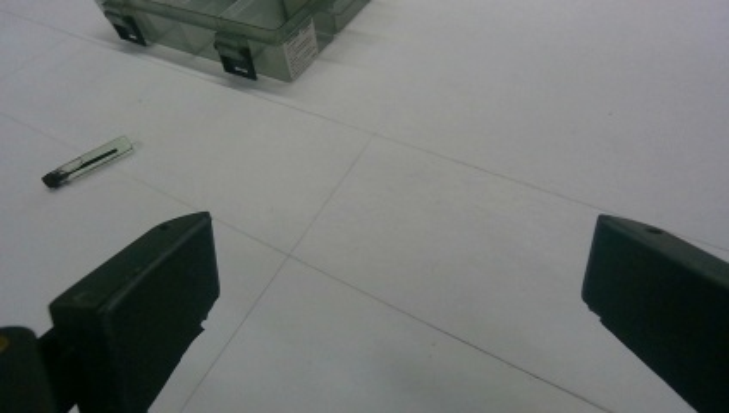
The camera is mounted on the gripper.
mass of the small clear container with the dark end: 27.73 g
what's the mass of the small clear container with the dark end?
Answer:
27.73 g
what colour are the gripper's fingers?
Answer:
black
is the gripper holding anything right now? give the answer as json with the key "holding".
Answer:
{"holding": false}
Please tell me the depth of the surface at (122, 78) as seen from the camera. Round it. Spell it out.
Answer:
twenty-nine centimetres
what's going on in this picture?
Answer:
a robot gripper's two dark fingers are open over a white surface with thin lines on it, with a small clear container with a dark end on the left and part of a see-through plastic case with black latches at the top.
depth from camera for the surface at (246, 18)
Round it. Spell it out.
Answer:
twenty-six centimetres
